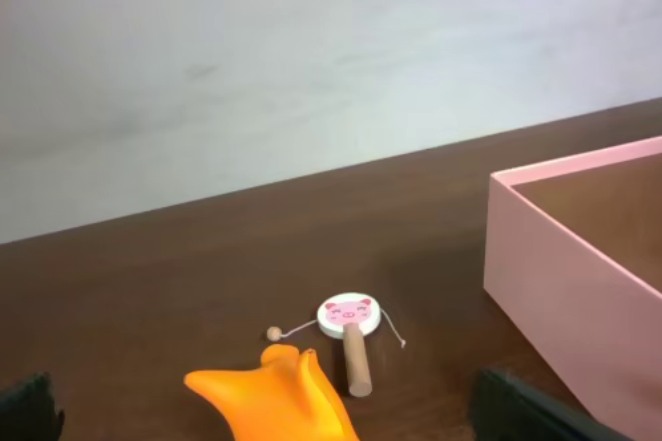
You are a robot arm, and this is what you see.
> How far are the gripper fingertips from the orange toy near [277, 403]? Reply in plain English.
The distance separating the orange toy near [277, 403] from the fingertips is 13.9 cm.
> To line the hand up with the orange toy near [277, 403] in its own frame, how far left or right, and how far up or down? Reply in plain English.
Aligning the claw with the orange toy near [277, 403] in gripper coordinates takes 0.5 cm to the right and 10.3 cm down.
